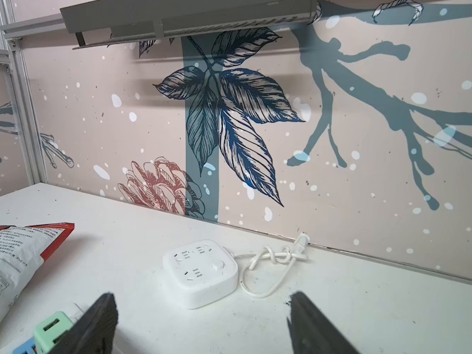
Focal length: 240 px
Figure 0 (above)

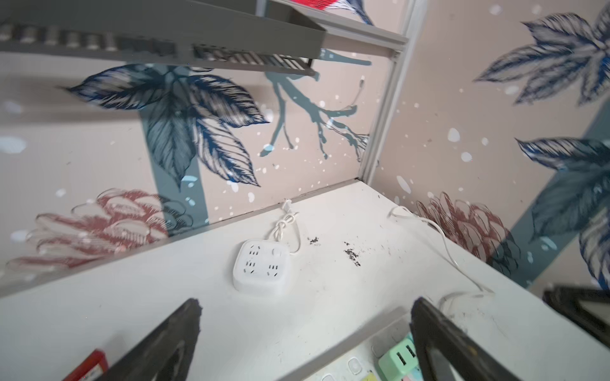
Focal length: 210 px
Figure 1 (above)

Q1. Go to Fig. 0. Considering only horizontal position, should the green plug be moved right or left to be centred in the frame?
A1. right

